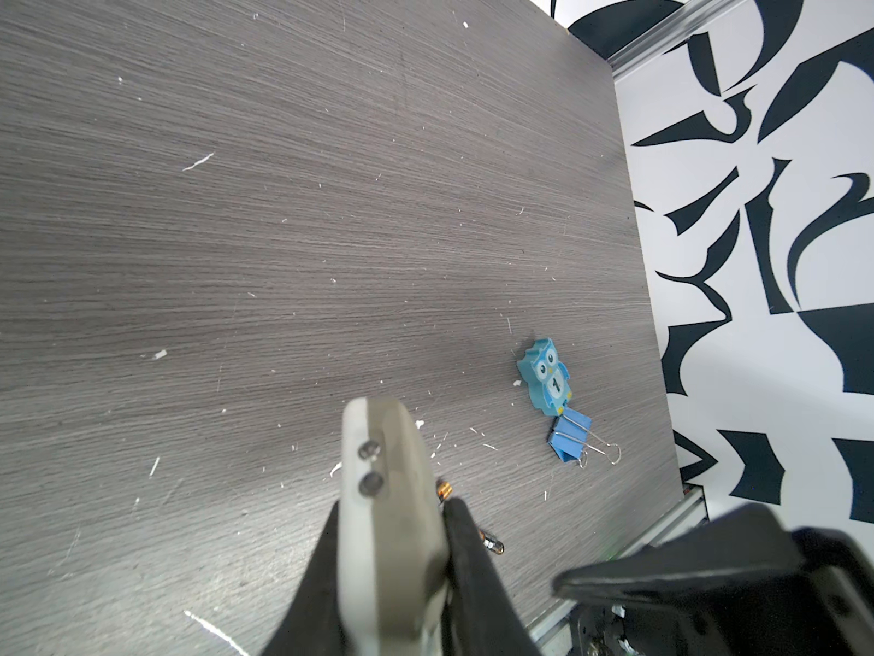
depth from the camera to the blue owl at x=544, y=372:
38.8 cm
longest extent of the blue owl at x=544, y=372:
7.5 cm
